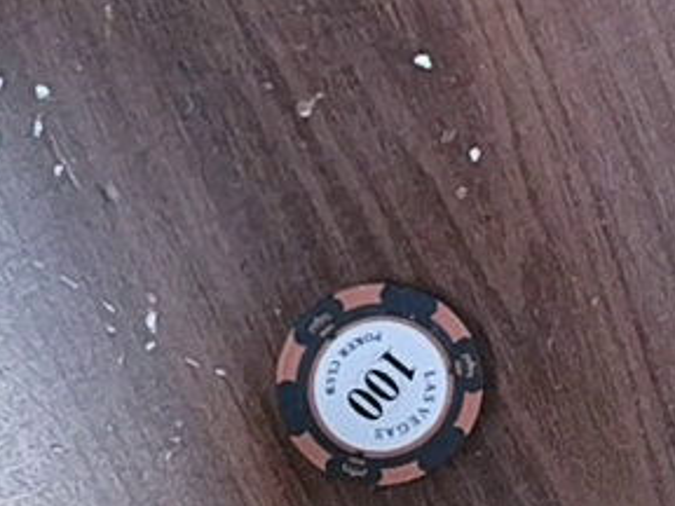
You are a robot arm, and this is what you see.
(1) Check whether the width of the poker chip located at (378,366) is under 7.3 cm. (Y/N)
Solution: Y.
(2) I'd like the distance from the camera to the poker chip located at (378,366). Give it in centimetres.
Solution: The scene depth at the poker chip located at (378,366) is 14.8 cm.
